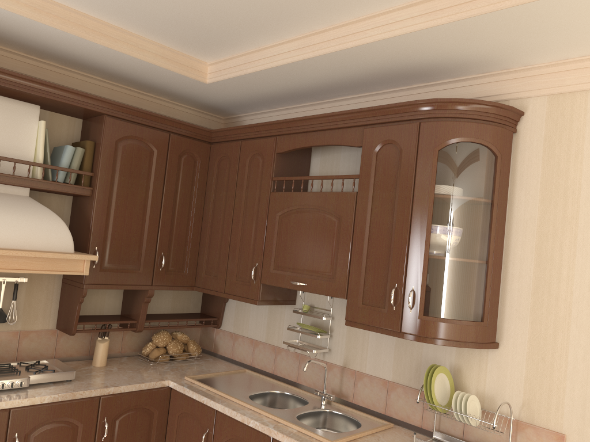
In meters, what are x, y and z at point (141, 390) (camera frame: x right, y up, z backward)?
(-0.80, -0.89, -2.67)

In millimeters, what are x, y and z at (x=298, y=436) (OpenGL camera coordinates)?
(16, -911, -2157)

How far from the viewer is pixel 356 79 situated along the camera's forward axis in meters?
2.56

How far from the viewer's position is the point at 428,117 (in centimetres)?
219

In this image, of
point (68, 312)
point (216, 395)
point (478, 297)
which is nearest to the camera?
point (478, 297)

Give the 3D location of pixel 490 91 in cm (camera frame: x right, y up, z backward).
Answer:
(88, 59, -231)

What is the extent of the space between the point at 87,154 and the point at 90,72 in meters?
0.51

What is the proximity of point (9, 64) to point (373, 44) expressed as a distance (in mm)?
1911

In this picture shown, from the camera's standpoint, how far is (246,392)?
2692 millimetres

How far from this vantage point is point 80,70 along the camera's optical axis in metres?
2.90

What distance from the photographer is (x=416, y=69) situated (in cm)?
236

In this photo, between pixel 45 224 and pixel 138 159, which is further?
pixel 138 159

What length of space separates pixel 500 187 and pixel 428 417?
1092 mm

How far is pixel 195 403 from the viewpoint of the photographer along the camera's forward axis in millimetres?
2614

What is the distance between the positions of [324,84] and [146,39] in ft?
3.07

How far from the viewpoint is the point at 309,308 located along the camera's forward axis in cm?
289

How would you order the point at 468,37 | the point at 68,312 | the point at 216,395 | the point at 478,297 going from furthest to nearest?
the point at 68,312 > the point at 216,395 > the point at 478,297 > the point at 468,37

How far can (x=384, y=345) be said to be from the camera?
101 inches

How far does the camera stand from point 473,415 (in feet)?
6.85

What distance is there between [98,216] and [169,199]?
17.7 inches

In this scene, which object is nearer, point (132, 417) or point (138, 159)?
point (132, 417)

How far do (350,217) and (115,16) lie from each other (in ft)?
4.71
